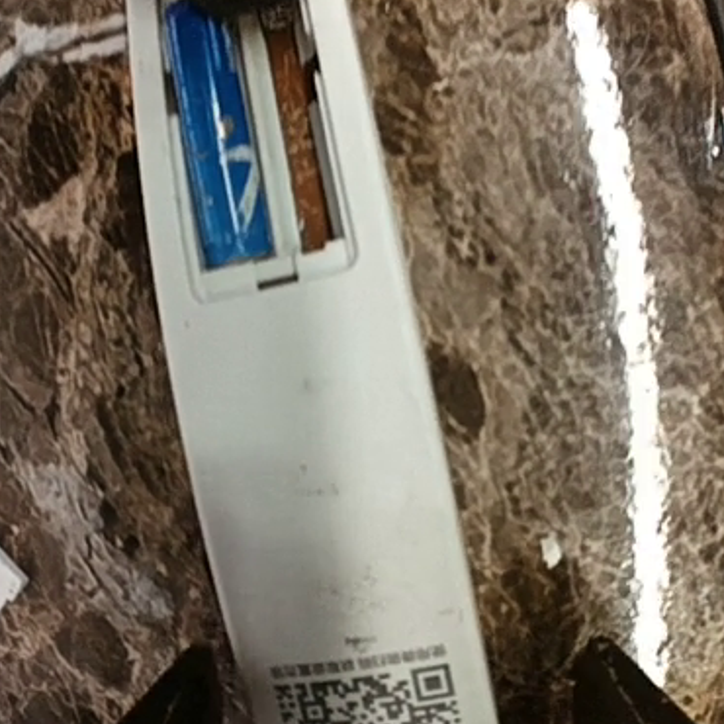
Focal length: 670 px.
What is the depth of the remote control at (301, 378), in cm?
9.1
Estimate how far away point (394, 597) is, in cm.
8.4
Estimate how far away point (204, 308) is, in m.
0.090
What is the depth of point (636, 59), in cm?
10.7
